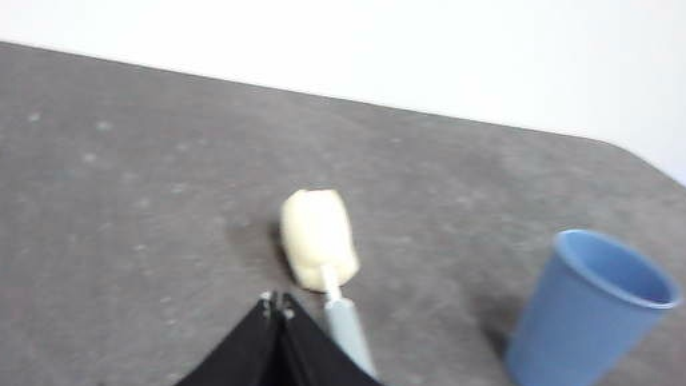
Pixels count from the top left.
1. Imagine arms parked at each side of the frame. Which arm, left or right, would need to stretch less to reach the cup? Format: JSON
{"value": "right"}
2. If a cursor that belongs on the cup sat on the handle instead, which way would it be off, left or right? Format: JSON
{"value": "left"}
